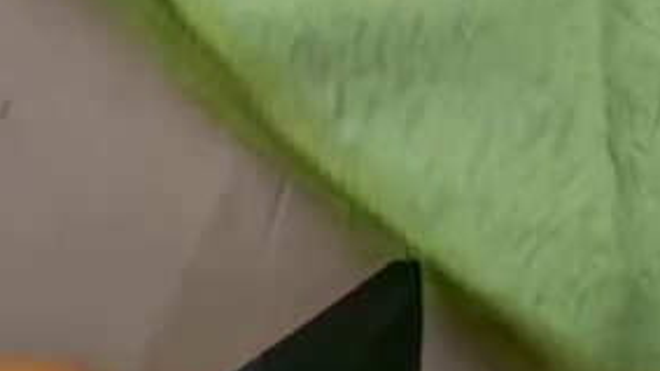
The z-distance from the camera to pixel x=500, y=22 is 121 millimetres.
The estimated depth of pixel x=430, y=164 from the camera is 115 millimetres.
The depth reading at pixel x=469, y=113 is 117 millimetres.
